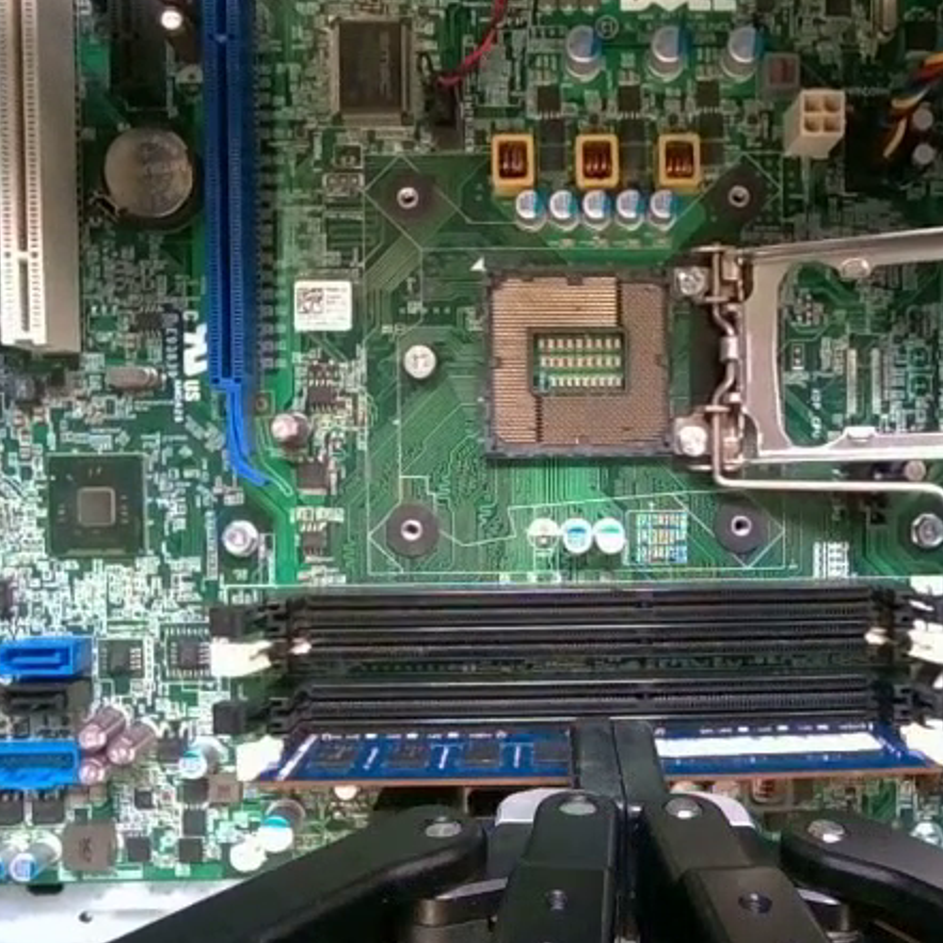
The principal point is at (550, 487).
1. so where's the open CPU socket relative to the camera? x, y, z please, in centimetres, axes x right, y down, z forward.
(0.7, -2.8, 19.1)
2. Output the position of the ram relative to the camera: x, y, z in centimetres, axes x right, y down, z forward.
(-2.8, 5.7, 17.8)
